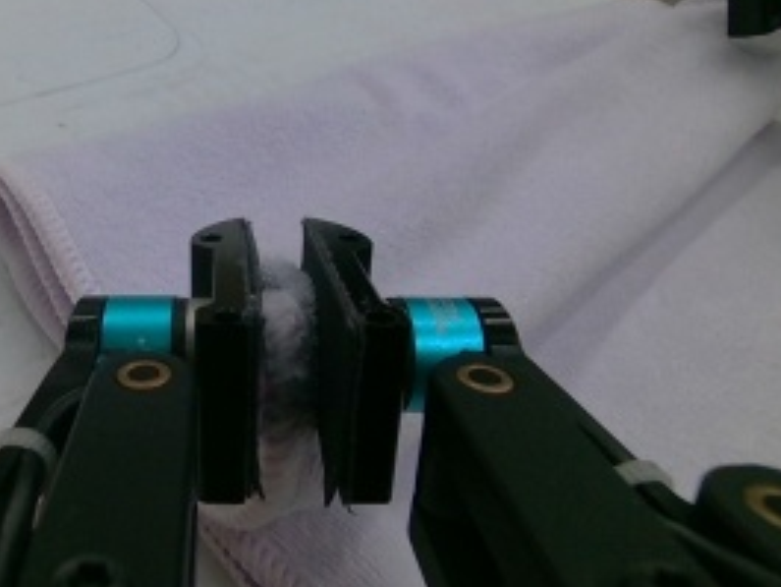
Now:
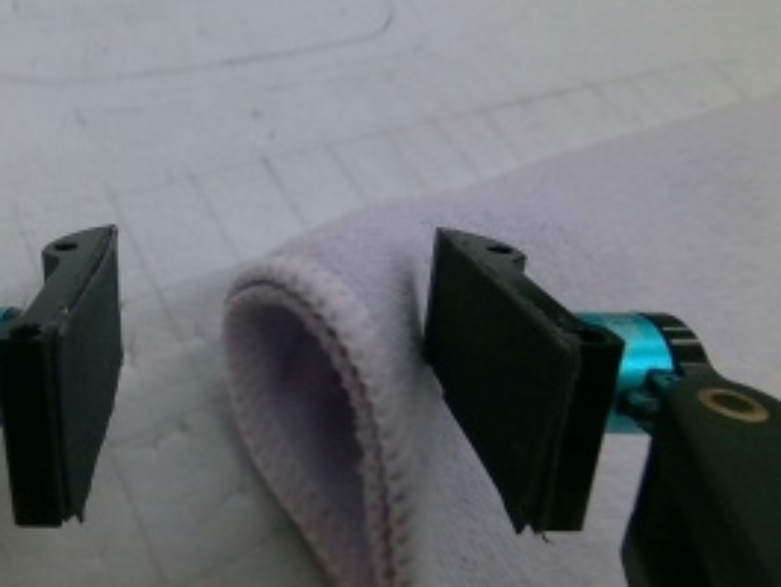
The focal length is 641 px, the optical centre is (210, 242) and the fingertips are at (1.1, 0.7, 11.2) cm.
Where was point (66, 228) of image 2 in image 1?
out of view
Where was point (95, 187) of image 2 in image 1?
out of view
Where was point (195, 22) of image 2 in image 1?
[15, 71]
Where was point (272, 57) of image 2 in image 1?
[77, 86]
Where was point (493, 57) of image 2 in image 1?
[264, 62]
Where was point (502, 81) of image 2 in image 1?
[271, 77]
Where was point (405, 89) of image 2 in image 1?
[187, 93]
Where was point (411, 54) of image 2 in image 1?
[193, 69]
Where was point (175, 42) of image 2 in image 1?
out of view
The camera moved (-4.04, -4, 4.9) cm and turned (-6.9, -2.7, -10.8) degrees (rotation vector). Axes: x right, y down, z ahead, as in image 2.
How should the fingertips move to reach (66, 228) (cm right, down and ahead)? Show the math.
Same point in image 1: out of view, so can't triangulate
Depth by eye ≈ 12.5 cm
Right of the camera = (x - centre x) * depth / focal length = (66 - 210) * 12.5 / 641 = -2.8 cm
Down from the camera = (y - centre y) * depth / focal length = (228 - 242) * 12.5 / 641 = -0.3 cm
Offset = (right, down, depth) - fingertips = (-2.8, -0.3, 12.5) - (1.1, 0.7, 11.2) = (-3.9, -1.0, 1.3) cm
Between the fingers? maybe
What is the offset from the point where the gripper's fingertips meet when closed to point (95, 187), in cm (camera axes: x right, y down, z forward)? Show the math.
Same point in image 1: out of view, so can't triangulate
Depth by eye ≈ 13.2 cm
Right of the camera = (x - centre x) * depth / focal length = (95 - 210) * 13.2 / 641 = -2.4 cm
Down from the camera = (y - centre y) * depth / focal length = (187 - 242) * 13.2 / 641 = -1.1 cm
Offset = (right, down, depth) - fingertips = (-2.4, -1.1, 13.2) - (1.1, 0.7, 11.2) = (-3.5, -1.8, 2.0) cm
Between the fingers? no
